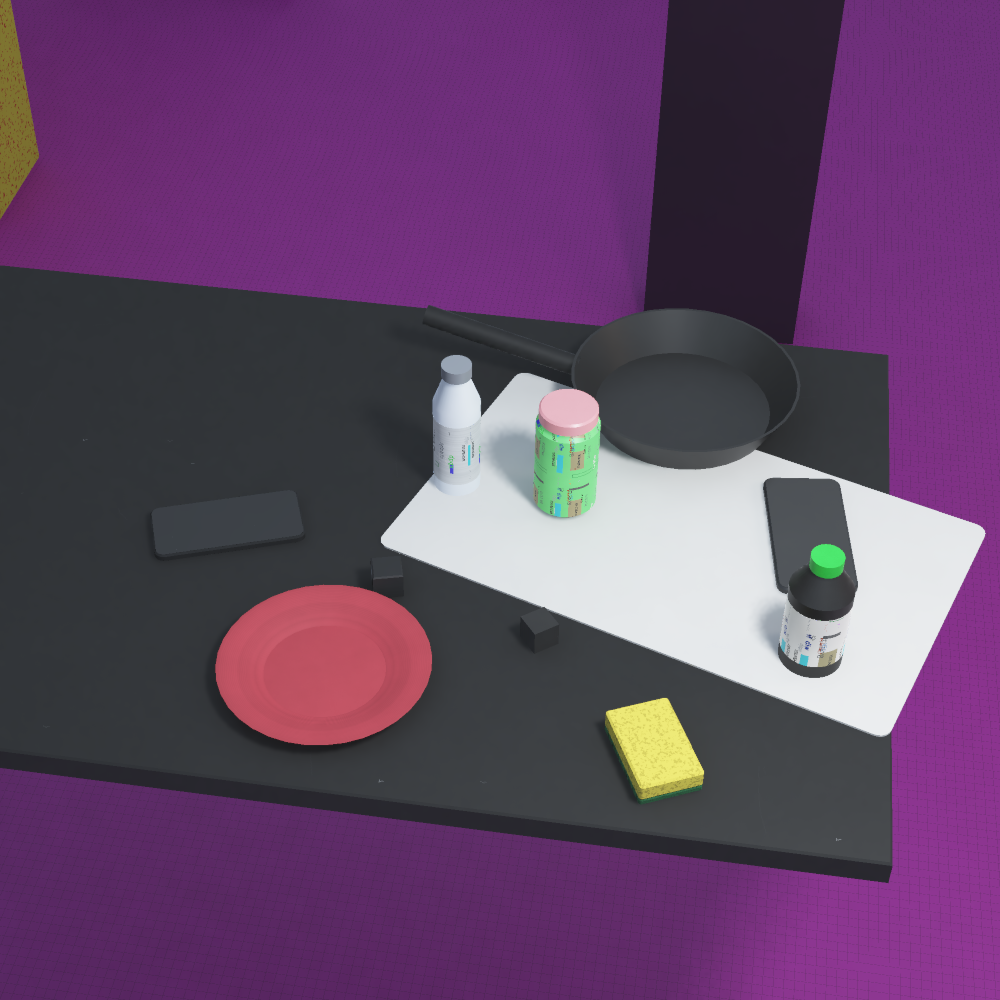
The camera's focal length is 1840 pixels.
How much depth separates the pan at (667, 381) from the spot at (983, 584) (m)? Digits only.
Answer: 0.91
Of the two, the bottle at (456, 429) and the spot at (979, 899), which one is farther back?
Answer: spot at (979, 899)
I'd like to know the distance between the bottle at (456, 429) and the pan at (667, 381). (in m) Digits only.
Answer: 0.30
